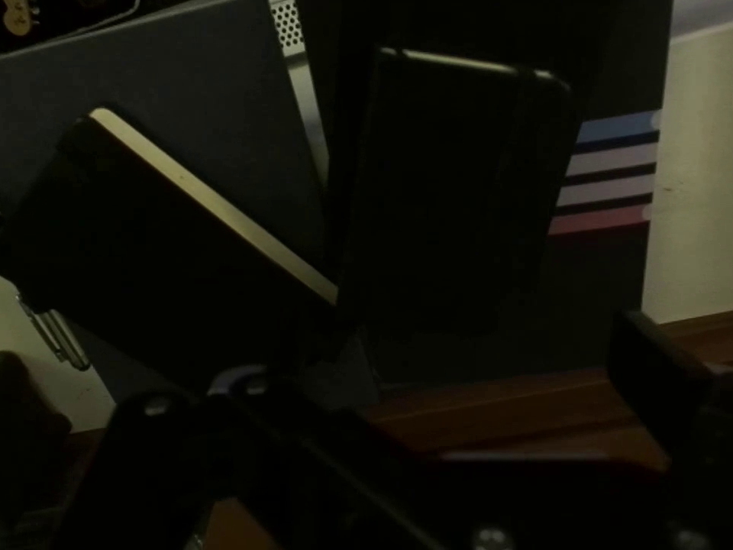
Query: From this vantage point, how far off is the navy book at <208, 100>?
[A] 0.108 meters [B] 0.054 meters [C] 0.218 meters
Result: [C] 0.218 meters
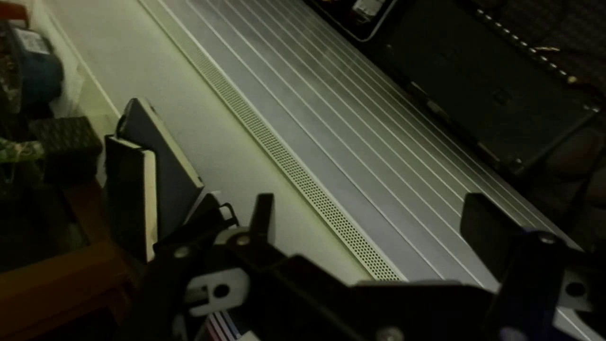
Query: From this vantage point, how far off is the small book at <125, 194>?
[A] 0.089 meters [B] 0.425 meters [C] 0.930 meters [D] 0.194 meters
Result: [B] 0.425 meters
